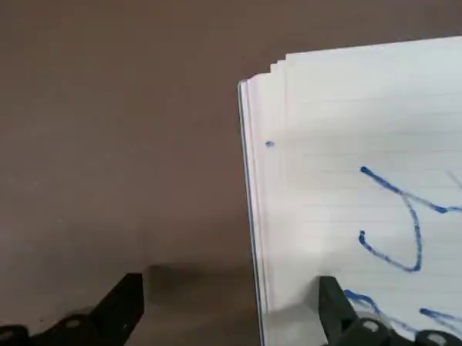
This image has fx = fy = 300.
**Where does the notebook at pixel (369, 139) lie vertically with respect to the gripper's line of approach, according to the wrist camera?
(A) down by 7.2 centimetres
(B) up by 7.2 centimetres**
B

**Give me the range from the camera to the notebook.
(A) 13.7 centimetres
(B) 23.3 centimetres**
A

**How far do I shift left or right to line up with the notebook?
(A) right by 6.4 centimetres
(B) left by 6.4 centimetres**
A

